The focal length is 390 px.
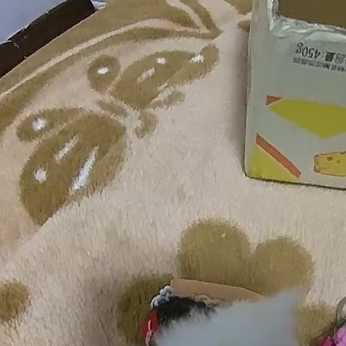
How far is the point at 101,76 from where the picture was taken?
0.314 metres

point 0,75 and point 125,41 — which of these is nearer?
point 125,41

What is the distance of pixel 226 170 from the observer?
0.231m

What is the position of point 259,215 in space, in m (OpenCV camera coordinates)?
(0.048, 0.023, 0.212)

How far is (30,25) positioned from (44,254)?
110.2cm

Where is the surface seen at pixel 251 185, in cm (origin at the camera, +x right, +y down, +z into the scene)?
(4.6, 0.7, 22.4)

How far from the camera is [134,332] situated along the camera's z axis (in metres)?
0.172

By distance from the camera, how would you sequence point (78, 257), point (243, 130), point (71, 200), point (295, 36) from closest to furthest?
point (295, 36) → point (78, 257) → point (71, 200) → point (243, 130)

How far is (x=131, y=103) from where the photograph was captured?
28.8 cm

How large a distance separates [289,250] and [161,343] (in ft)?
0.405

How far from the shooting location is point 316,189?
0.222 m

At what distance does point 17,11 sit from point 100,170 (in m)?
1.039

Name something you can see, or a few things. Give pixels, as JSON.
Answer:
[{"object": "small card", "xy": [208, 292]}]

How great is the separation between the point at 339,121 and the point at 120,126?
15.3 centimetres

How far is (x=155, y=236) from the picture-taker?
0.674 feet

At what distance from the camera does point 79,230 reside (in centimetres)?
21.0

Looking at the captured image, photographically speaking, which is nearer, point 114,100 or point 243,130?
point 243,130

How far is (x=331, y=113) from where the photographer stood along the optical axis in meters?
0.170
